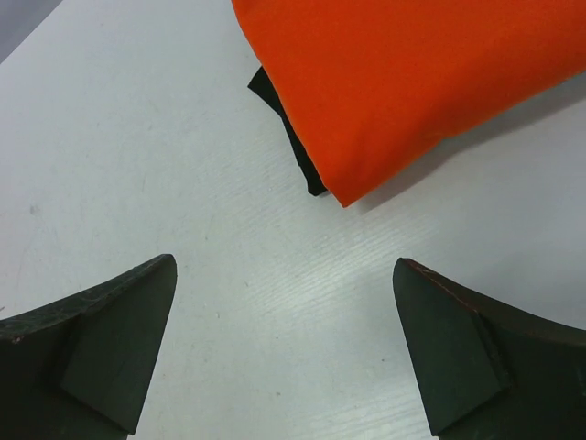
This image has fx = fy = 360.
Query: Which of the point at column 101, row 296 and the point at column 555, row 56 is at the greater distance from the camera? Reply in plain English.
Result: The point at column 555, row 56 sits farther back.
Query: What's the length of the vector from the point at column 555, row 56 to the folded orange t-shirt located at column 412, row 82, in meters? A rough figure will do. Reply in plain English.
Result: About 0.07 m.
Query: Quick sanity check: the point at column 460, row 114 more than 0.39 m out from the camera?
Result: no
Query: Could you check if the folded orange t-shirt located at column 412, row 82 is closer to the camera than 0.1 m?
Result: no
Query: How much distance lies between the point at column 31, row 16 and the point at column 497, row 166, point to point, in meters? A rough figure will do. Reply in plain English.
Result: About 0.63 m, straight-line.
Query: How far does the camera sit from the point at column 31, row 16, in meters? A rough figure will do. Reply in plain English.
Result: That's 0.51 m.
